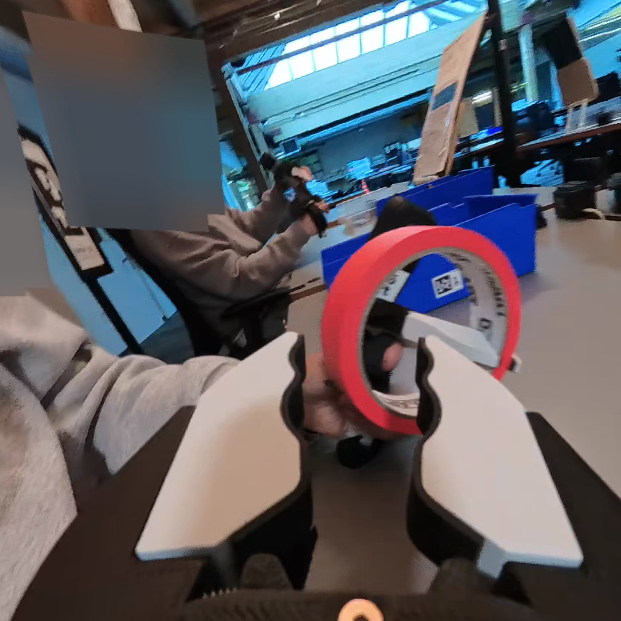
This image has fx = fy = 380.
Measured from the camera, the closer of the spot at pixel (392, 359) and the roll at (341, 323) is the roll at (341, 323).
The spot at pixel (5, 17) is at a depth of 185.1 in.
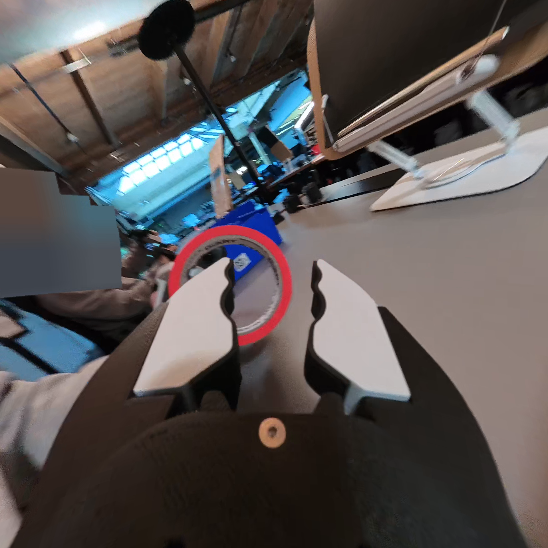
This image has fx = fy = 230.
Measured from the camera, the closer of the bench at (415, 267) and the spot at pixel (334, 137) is the bench at (415, 267).
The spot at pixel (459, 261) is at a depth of 9.1 in.
